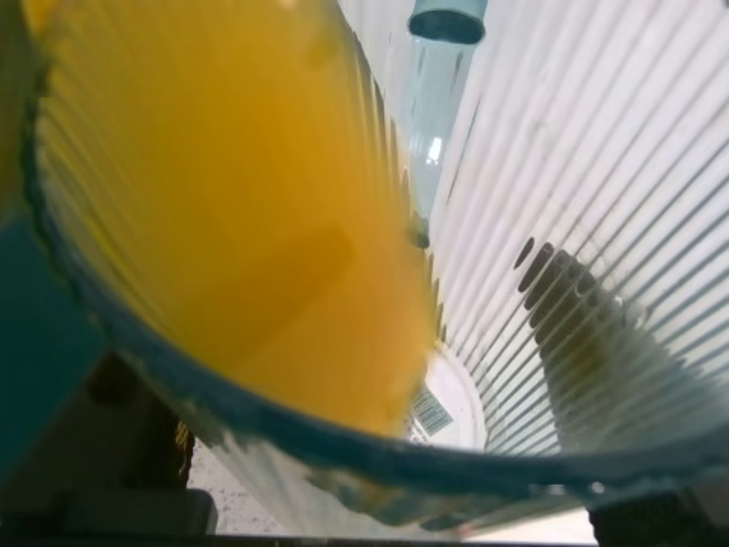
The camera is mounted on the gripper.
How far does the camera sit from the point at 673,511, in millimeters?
Roughly 74 millimeters from the viewpoint.
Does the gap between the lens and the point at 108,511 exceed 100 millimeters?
no
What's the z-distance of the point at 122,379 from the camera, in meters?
Its depth is about 0.080 meters.
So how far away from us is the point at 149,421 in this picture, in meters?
I'd say 0.074 meters.
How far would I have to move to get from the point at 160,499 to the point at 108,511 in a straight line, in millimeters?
approx 6 millimeters
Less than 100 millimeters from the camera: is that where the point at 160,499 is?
yes
